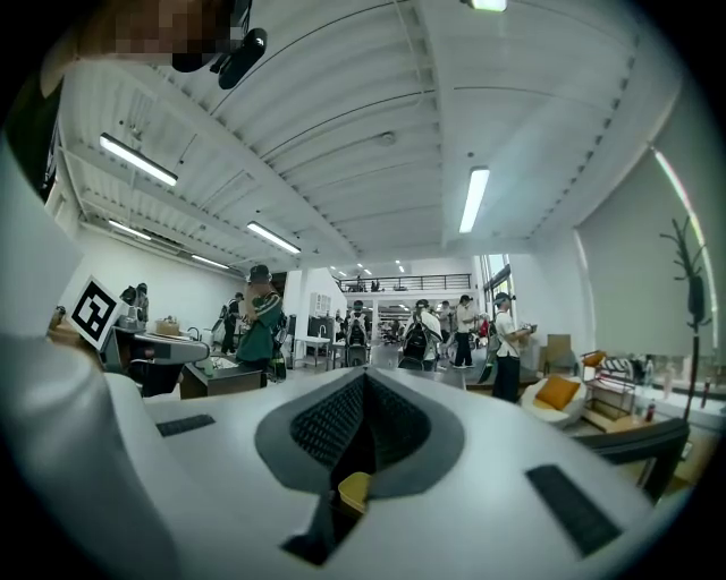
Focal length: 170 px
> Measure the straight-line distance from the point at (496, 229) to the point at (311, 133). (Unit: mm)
~3081 mm
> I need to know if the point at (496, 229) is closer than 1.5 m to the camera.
no
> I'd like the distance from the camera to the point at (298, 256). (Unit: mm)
Depth: 4144 mm.
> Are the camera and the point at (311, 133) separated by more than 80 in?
no
